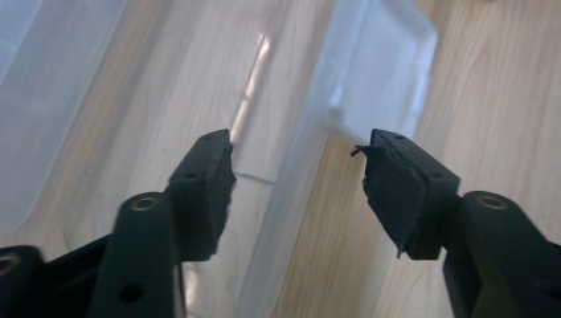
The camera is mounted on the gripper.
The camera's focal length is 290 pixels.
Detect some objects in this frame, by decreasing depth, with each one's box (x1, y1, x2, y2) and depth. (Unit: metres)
clear plastic container: [0, 0, 127, 232]; 0.259 m
clear plastic container: [0, 0, 435, 317]; 0.210 m

